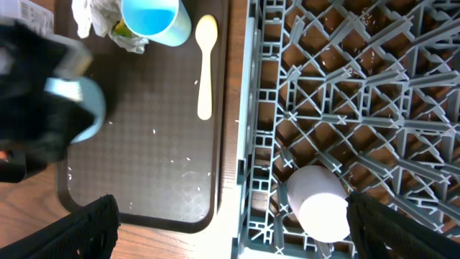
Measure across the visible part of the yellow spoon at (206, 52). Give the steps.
Physical size ≈ 15.9 cm
Edge pixels: (206, 15), (206, 119)
Apparent size = 119 - 15 = 104 px
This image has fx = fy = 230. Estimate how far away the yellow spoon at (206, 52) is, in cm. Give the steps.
Depth = focal length · physical size / apparent size = 230 · 15.9 / 104 = 35.2 cm
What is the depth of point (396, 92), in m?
0.31
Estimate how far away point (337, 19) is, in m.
0.32
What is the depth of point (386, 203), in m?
0.33
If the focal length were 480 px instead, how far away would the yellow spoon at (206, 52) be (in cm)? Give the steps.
Depth = focal length · physical size / apparent size = 480 · 15.9 / 104 = 73.4 cm
